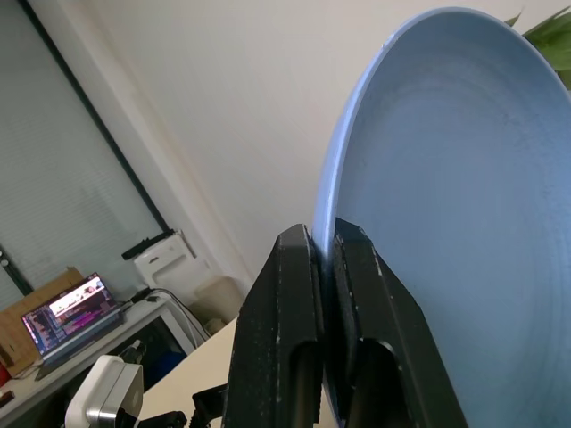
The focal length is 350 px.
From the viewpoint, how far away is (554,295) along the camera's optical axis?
168 mm

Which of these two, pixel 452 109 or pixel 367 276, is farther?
pixel 452 109

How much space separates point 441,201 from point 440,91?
0.145ft

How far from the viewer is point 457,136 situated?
151mm

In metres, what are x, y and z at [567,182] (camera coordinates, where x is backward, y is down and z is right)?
(-0.173, -0.016, 0.143)

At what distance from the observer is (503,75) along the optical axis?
0.154 meters

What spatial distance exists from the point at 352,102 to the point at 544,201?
146mm

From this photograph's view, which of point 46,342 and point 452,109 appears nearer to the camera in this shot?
point 452,109

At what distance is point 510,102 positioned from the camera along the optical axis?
0.533ft

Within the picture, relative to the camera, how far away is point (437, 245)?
14.1 centimetres

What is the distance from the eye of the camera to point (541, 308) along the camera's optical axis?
0.551 ft

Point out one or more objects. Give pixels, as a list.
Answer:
- open laptop [76, 312]
- white box [165, 259]

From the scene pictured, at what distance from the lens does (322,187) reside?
8.5 cm

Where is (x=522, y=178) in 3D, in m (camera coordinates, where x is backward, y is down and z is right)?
(-0.174, -0.017, 0.121)

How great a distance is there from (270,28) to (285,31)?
0.049m

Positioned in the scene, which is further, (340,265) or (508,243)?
(508,243)

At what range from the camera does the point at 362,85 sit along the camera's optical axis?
91 mm

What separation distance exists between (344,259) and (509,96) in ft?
0.469
